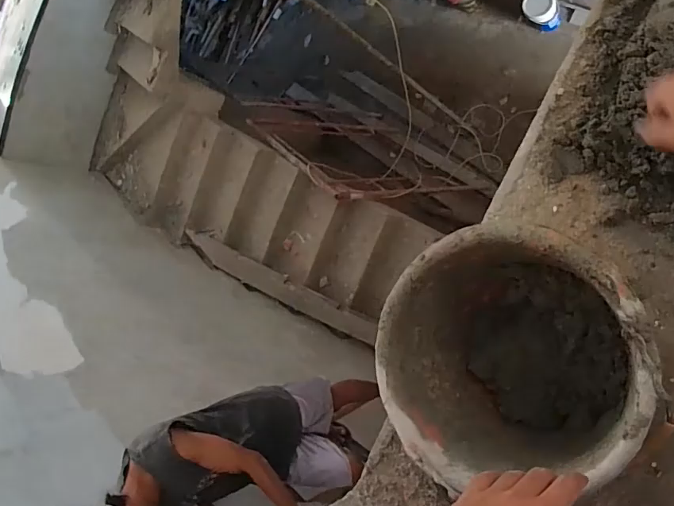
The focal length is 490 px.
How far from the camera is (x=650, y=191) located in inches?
19.48

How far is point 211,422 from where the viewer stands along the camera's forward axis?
1.417 meters

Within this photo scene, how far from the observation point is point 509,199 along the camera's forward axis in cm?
62.5

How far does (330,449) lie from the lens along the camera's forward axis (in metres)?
1.494

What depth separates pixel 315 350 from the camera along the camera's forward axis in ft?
8.897

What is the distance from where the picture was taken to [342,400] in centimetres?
176.6

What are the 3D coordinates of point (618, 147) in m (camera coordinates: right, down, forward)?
(0.337, -0.131, 0.514)

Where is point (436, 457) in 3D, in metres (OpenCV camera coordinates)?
(0.091, 0.214, 0.474)

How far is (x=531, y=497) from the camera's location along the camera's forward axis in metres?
0.304

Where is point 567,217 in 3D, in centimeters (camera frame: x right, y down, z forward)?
(29.1, -4.5, 57.1)

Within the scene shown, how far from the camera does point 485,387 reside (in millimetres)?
582

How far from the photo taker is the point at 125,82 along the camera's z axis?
2.961 meters

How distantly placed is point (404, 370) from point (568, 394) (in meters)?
0.195
